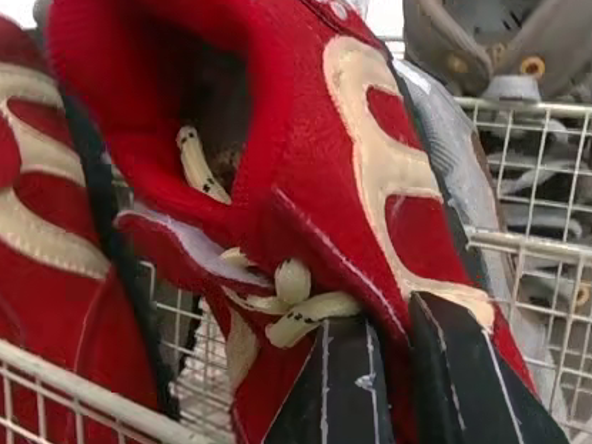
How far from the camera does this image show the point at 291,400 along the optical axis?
7.0 centimetres

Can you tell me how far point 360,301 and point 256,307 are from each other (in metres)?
0.020

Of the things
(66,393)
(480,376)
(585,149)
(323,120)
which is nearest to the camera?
(480,376)

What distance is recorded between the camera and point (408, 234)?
0.102 meters

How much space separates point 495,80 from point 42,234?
155mm

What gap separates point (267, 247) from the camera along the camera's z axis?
88 millimetres

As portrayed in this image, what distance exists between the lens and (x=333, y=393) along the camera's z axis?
0.223 feet

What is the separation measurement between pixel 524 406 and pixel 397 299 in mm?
26

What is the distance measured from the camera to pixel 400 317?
83 millimetres

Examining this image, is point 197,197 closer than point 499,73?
Yes

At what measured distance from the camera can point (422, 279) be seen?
0.332 ft

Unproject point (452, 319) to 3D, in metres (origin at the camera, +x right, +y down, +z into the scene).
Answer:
(0.023, 0.014, 0.080)

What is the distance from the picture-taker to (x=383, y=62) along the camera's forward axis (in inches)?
4.76

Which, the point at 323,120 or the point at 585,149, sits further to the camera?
the point at 585,149

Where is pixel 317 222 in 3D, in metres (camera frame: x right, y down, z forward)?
(0.003, 0.000, 0.083)

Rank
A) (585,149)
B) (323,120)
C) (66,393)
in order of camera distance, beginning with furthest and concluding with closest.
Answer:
(585,149) > (66,393) > (323,120)

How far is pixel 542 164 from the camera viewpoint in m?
0.206

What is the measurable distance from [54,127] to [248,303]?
100 millimetres

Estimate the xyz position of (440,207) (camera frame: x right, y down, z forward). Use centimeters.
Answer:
(3.0, -0.3, 11.6)

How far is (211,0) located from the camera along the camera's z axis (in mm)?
96

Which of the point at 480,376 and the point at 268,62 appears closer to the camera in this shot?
the point at 480,376

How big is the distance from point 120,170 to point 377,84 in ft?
0.178
